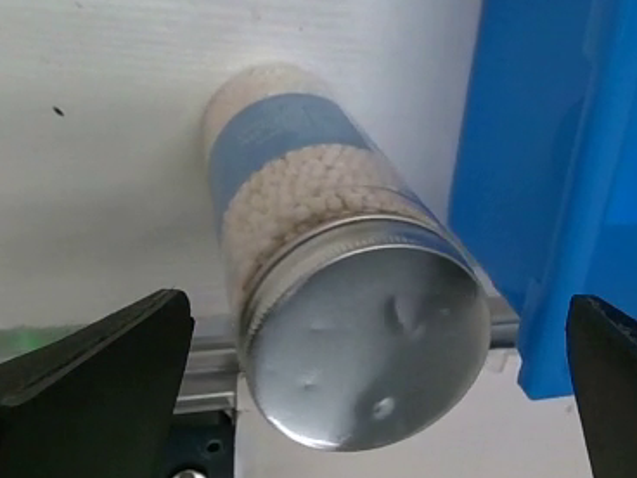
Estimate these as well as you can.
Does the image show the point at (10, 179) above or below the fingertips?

above

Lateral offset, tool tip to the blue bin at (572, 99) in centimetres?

5.9 centimeters to the right

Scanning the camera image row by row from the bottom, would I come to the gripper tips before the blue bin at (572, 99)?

yes

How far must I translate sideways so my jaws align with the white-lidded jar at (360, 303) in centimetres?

0.3 centimeters to the left

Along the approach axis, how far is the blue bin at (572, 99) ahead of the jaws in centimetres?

8.5 centimeters

